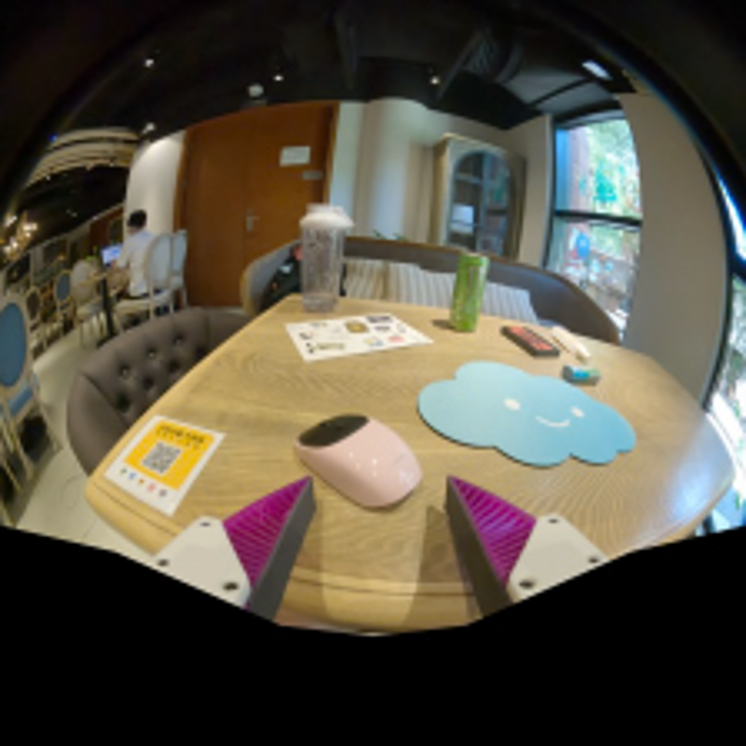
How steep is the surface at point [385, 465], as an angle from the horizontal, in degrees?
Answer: 25 deg
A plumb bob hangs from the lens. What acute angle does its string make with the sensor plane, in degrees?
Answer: 29 deg
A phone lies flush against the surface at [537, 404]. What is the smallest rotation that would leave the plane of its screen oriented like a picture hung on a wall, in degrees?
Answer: 90 deg
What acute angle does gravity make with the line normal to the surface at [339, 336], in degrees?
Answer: 1 deg
